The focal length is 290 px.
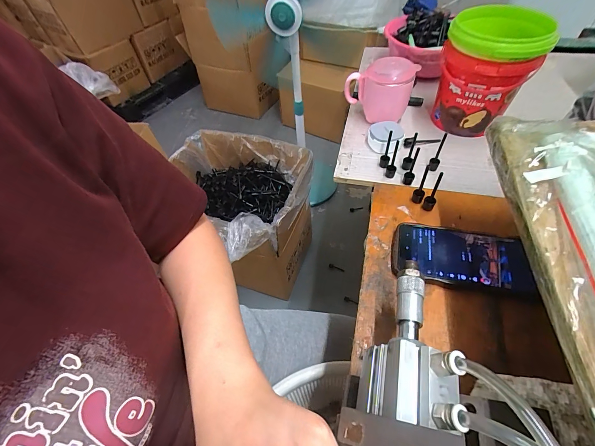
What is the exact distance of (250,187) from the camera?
0.958m

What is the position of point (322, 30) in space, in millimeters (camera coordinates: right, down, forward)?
(76, -580, 881)

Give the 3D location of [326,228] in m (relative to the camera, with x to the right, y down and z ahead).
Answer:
(0.127, 0.025, 1.272)

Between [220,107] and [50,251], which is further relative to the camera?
[220,107]

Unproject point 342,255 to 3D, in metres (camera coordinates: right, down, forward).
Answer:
(0.184, 0.134, 1.186)

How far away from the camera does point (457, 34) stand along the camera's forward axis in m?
0.415

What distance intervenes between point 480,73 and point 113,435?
21.57 inches

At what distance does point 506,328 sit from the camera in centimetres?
29.8

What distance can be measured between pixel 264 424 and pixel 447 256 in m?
0.272

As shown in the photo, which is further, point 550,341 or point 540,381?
point 550,341

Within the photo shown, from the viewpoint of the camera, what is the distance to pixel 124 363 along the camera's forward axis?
180mm

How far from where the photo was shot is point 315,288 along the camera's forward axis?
110.1cm

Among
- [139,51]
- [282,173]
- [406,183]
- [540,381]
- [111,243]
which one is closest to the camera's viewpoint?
[111,243]

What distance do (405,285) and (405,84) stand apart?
0.341 metres

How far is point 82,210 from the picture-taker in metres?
0.168

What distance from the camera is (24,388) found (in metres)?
0.148

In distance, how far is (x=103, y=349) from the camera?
0.565 feet

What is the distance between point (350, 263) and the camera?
1.151 metres

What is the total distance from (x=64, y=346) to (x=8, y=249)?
2.40 inches

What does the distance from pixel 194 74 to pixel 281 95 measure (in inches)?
32.23

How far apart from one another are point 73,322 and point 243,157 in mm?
938

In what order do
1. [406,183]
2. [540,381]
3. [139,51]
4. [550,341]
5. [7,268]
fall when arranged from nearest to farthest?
[7,268], [540,381], [550,341], [406,183], [139,51]

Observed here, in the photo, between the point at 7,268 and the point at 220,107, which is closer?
the point at 7,268
